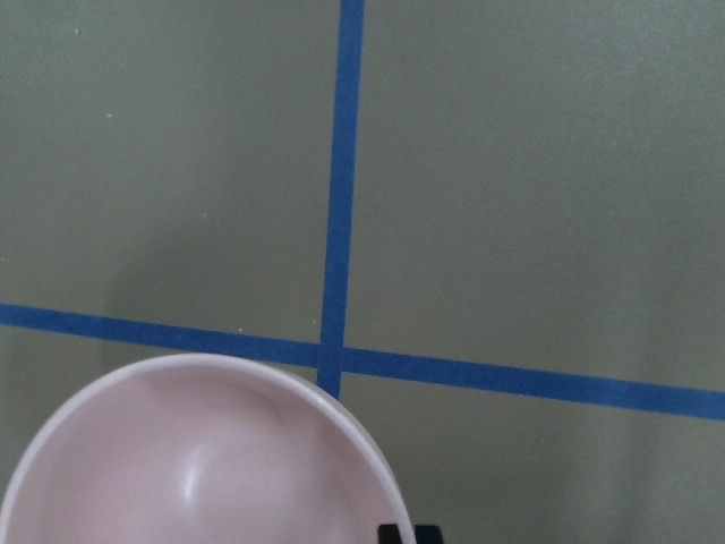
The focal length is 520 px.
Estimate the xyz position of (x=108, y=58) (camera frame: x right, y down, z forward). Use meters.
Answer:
(-0.114, -0.095, 0.234)

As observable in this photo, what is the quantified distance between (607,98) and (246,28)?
0.147 meters

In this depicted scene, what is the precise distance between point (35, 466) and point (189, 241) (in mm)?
99

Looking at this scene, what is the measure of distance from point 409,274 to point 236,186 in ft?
0.270

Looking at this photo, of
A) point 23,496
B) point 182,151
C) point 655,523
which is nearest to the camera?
point 23,496

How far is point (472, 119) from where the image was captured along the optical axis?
7.92 inches

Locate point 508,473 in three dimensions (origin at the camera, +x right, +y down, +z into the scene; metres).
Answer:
(0.055, 0.076, 0.196)

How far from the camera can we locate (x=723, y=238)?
7.20 inches

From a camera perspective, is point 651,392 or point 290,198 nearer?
point 651,392

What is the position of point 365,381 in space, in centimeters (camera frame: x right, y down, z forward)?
(0.1, 4.4, 20.8)

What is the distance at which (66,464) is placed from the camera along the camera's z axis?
0.173 metres

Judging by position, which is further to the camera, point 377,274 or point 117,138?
point 117,138

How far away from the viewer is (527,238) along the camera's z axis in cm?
19.6

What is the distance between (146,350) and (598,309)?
185 millimetres

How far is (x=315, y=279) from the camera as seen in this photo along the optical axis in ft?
0.698

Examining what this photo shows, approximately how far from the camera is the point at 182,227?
225mm

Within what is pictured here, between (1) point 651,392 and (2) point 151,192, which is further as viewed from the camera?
(2) point 151,192

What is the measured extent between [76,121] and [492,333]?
20.5 cm

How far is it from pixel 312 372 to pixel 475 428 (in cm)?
6.8

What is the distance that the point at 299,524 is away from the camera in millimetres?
197

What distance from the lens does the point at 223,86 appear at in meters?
0.222

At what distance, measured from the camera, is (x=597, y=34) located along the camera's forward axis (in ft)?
0.631

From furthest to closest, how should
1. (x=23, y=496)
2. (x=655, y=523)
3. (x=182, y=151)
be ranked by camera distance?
(x=182, y=151)
(x=655, y=523)
(x=23, y=496)
